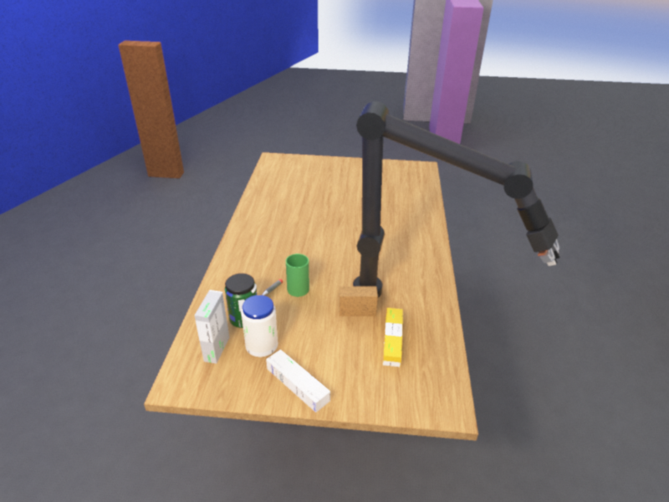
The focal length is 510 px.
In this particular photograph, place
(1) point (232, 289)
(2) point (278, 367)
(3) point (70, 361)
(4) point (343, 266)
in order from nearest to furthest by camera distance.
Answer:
(2) point (278, 367) < (1) point (232, 289) < (4) point (343, 266) < (3) point (70, 361)

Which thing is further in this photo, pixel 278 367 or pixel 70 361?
pixel 70 361

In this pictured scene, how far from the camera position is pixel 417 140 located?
1.253 m

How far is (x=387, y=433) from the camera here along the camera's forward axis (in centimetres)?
188.0

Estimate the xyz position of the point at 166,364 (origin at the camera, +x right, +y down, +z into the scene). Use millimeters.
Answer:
(-442, 299, 1344)

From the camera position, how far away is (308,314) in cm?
150.5

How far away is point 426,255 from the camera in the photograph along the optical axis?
1.745 m

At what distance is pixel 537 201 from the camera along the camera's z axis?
131.0cm

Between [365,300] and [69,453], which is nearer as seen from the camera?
[365,300]

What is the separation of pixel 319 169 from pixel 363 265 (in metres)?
0.851

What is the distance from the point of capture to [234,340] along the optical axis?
1417mm

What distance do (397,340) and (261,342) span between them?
36.4cm

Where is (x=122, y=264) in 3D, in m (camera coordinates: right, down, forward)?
(-1.107, 0.072, 2.660)

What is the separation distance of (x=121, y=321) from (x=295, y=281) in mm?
1192

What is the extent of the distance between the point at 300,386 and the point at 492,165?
0.728 meters

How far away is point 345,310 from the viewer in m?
1.485

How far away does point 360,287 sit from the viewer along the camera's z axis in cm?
148.4

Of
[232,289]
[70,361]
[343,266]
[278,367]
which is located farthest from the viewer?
[70,361]

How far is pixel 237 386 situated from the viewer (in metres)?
1.288

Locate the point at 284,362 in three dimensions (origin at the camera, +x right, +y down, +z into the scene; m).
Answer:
(-0.127, 0.286, 1.304)

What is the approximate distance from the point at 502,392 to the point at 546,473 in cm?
34.8

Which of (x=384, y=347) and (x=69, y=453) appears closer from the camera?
(x=384, y=347)

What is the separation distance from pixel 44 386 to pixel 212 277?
973 millimetres
